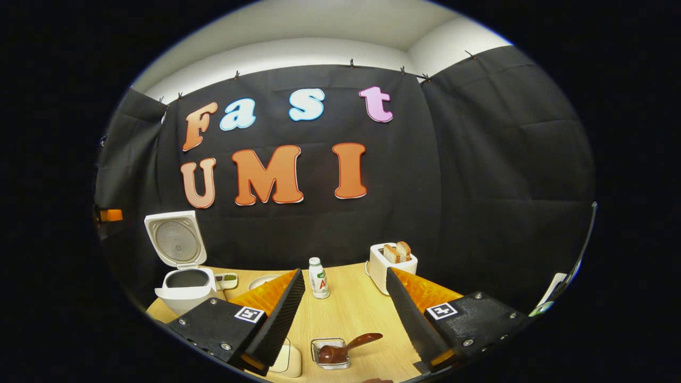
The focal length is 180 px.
how far away is the bottle at column 319, row 278 from the table at column 350, row 314
A: 16.5 centimeters
B: 8.4 centimeters
Answer: A
Is the point at column 301, row 261 nearer than 200 centimeters to the camera or not?
A: Yes
B: No
Answer: A
what depth is the bottle at column 319, row 278 at
A: 30.9 centimeters
B: 46.4 centimeters
C: 69.6 centimeters
Answer: B
Please report the distance between the lens and the point at column 331, row 160.
A: 170.7 centimeters
B: 77.8 centimeters
C: 35.4 centimeters
D: 16.2 centimeters
Answer: B
How far into the scene is the table at column 350, row 314, counting from the camera?
A: 26.6 centimeters
B: 39.1 centimeters
C: 57.4 centimeters
Answer: B
Estimate how far from the lens the point at column 297, row 250 is.
A: 77.7 centimeters
B: 140.4 centimeters
C: 43.0 centimeters
Answer: A
